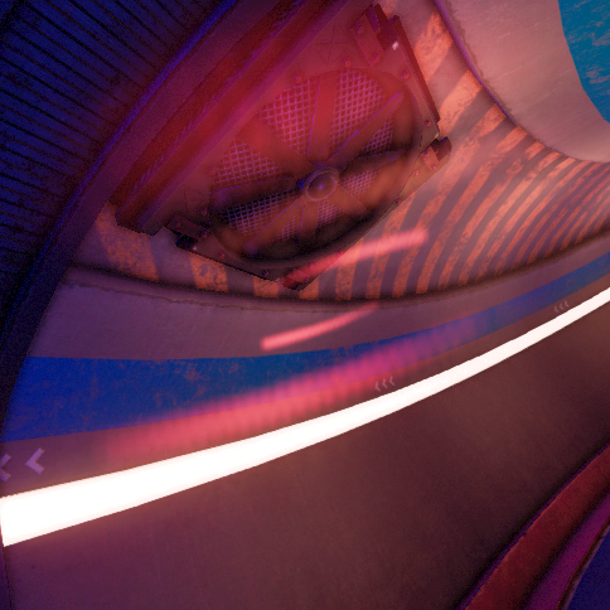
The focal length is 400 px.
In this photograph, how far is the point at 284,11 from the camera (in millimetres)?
6270

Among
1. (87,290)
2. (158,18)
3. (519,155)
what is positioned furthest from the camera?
(519,155)

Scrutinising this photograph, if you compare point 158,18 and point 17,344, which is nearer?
point 158,18

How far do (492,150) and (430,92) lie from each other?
442 centimetres

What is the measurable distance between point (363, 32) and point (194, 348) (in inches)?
315

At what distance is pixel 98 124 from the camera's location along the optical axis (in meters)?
6.24

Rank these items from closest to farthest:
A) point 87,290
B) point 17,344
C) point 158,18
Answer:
point 158,18 < point 17,344 < point 87,290

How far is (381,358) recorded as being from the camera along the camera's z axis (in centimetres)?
1772

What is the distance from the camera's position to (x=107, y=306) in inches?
335

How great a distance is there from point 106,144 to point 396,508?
13819 millimetres

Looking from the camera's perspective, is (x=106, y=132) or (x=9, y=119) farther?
(x=106, y=132)

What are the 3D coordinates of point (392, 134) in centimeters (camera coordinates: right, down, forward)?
(209, -404, 931)

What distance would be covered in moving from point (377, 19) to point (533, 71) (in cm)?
444

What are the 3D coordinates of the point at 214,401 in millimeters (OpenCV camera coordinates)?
(-2480, 2694, 11584)

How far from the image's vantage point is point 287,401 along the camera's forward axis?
13.7 meters

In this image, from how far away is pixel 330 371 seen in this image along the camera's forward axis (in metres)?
15.5

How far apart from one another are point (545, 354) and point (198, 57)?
25238 millimetres

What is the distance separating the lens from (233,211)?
29.3 ft

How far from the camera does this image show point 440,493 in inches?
614

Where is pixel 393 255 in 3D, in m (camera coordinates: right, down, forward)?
(3.44, -1.92, 15.19)

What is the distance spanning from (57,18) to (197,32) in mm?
1672

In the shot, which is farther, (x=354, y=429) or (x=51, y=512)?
(x=354, y=429)

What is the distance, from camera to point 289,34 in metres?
6.03
